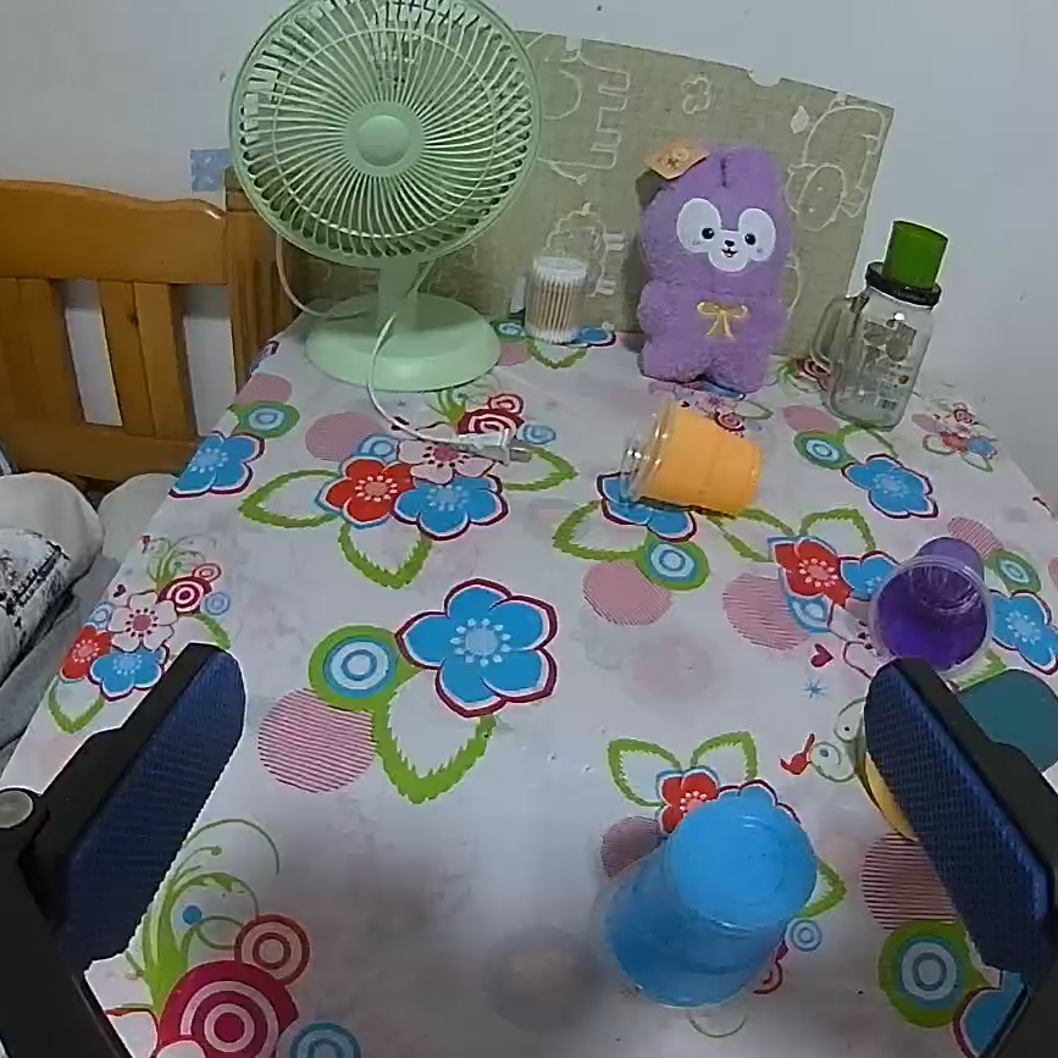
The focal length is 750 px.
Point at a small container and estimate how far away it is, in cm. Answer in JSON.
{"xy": [694, 461], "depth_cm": 47.7}
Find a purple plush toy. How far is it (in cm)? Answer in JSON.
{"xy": [714, 236], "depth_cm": 63.3}
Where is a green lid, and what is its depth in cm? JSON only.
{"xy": [918, 247], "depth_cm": 57.5}
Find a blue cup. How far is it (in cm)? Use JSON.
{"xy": [694, 925], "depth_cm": 19.8}
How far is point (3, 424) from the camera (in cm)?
78.1
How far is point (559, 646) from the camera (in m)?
0.40
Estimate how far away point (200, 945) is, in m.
0.22
